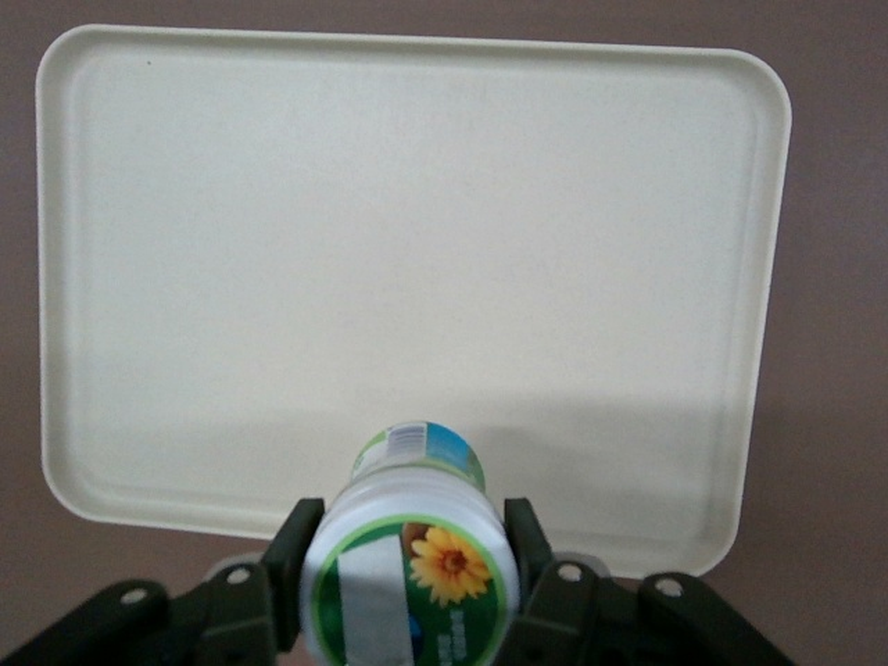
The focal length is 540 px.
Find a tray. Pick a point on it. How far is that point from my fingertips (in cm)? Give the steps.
Where the fingertips would meet: at (417, 517), depth ≈ 15.5 cm
Tray: at (415, 250), depth ≈ 28.3 cm
Forward = object depth - fingertip depth = 28.3 - 15.5 = 12.8 cm
Right of the fingertips ≈ -0.9 cm
Down from the fingertips ≈ -9.7 cm
Straight-line distance = √(forward² + right² + down²) = √(12.8² + (-0.9)² + (-9.7)²) = 16.1 cm
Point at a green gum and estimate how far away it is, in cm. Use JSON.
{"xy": [410, 562], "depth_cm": 12.3}
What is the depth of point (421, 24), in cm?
27.2
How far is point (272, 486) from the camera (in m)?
0.30
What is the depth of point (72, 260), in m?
0.30
